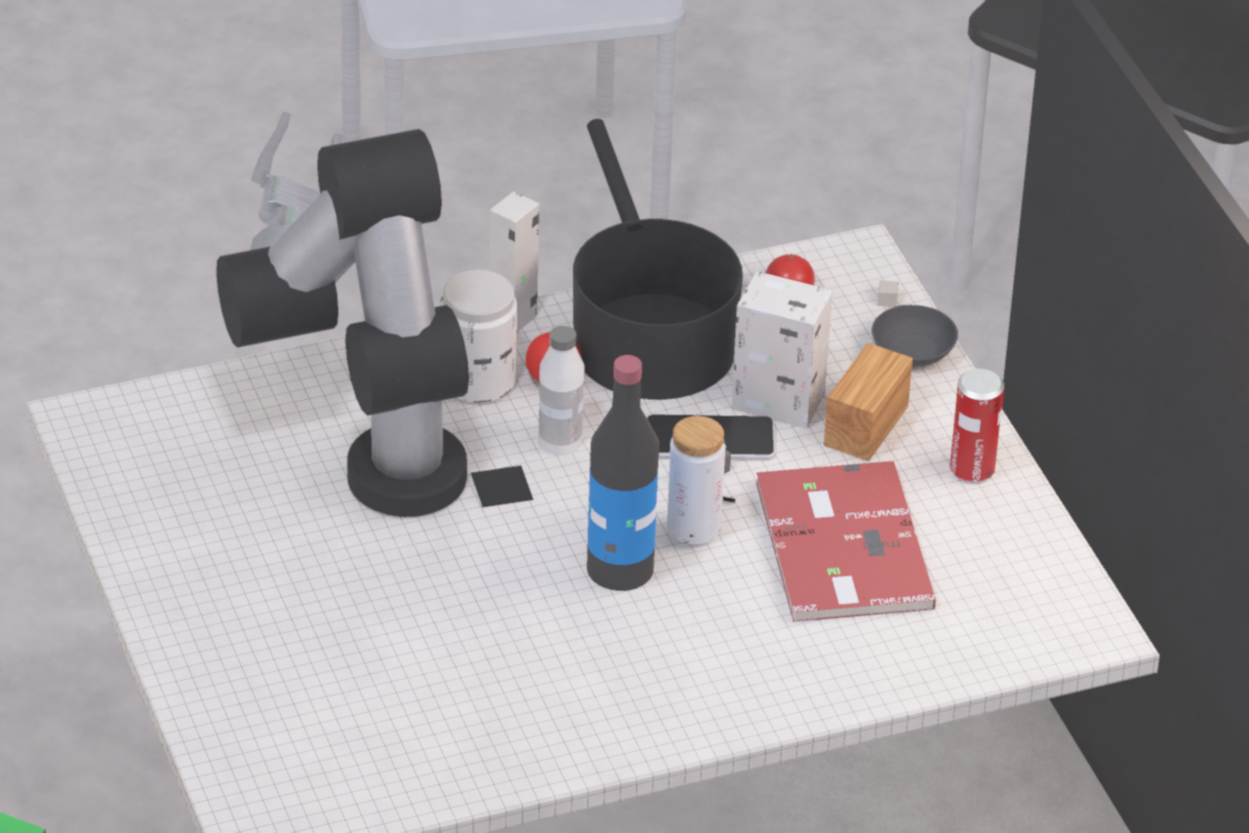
Q: From the viewpoint of this shot, is the can at x=976, y=425 under 11 m away? Reply YES or NO.
A: YES
Q: Point x=689, y=331 — depth?
A: about 5.62 m
Q: How long would a straight line from the can at x=976, y=425 to the bottle at x=623, y=488 be?
A: about 0.45 m
Q: Compute the depth of the book at x=844, y=541 in camera coordinates.
A: about 5.49 m
Q: At what distance from the camera does the bowl at x=915, y=333 appear?
A: about 5.79 m
Q: Given the bottle at x=623, y=488 and point x=340, y=331, return the one farther from the camera.
A: point x=340, y=331
